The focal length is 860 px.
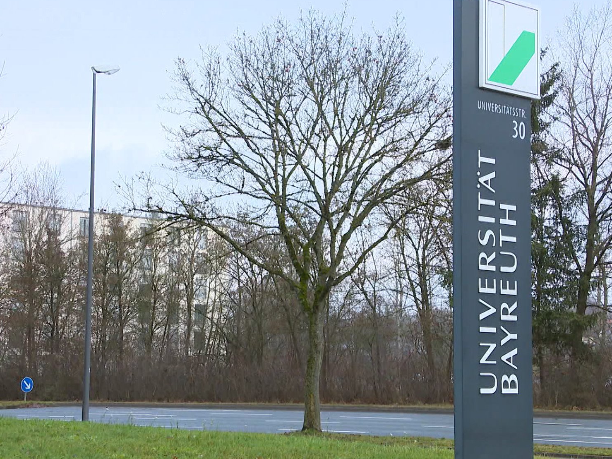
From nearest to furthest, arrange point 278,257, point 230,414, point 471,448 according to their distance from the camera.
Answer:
1. point 471,448
2. point 278,257
3. point 230,414

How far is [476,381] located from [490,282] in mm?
1045

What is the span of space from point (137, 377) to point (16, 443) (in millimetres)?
32308

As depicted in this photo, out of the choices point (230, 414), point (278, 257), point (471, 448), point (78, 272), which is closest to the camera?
point (471, 448)

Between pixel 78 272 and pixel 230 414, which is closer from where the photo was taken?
pixel 230 414

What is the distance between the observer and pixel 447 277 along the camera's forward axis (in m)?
34.5

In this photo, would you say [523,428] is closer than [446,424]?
Yes

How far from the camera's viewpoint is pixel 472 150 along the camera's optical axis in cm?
911

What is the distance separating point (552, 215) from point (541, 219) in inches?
21.1

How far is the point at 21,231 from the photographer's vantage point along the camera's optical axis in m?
46.2

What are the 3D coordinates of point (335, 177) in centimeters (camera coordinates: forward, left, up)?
(2090, -71, 125)

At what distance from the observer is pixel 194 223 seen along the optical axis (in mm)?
20954

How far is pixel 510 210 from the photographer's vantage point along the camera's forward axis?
9.28m

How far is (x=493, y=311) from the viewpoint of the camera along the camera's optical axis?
8.96m

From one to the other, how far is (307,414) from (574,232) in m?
19.5

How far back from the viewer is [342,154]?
68.1 feet

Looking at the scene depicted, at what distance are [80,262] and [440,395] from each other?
67.2ft

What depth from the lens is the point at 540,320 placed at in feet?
117

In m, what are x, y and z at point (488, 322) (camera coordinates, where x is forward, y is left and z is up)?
(8.95, -1.91, -0.97)

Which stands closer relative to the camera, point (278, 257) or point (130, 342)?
point (278, 257)

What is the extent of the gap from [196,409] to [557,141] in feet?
61.6

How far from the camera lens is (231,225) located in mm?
29878

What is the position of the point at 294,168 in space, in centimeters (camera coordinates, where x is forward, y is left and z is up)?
(2094, 27, 148)
